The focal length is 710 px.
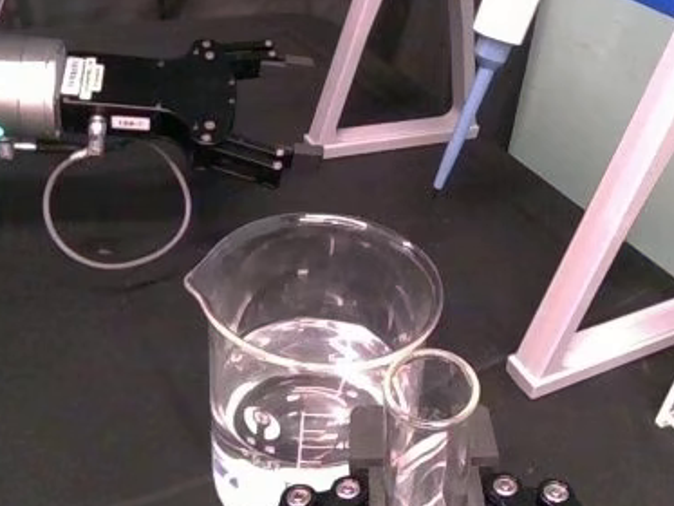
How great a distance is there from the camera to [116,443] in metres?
0.355

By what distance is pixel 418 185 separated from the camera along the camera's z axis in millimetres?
582

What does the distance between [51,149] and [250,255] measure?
0.633ft

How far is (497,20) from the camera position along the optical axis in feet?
1.241

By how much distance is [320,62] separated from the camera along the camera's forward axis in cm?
76.4

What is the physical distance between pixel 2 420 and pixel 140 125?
0.558ft

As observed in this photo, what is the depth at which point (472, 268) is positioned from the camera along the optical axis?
0.502 metres

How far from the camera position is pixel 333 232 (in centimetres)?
31.5

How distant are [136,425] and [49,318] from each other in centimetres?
9.8

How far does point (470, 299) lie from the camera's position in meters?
0.475

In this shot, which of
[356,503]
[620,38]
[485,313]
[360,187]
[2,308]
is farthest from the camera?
[620,38]

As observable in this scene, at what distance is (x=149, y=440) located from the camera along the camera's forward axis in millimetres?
358

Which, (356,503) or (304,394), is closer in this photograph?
(356,503)

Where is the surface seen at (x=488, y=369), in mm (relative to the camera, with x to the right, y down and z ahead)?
(90, 68, 421)

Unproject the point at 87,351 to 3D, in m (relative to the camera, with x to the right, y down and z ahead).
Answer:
(-0.136, 0.054, 0.400)

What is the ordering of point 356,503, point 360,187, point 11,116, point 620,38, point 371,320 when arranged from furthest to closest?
point 620,38 > point 360,187 > point 11,116 > point 371,320 > point 356,503

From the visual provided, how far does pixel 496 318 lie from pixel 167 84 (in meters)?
0.252

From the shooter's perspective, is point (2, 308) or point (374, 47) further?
point (374, 47)

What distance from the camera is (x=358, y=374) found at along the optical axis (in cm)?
24.3

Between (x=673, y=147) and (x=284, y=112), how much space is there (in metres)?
0.403

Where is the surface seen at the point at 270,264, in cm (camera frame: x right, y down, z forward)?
(-2.9, 0.5, 31.5)

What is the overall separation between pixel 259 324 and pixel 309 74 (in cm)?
46.0

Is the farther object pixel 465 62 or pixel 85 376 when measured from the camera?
pixel 465 62
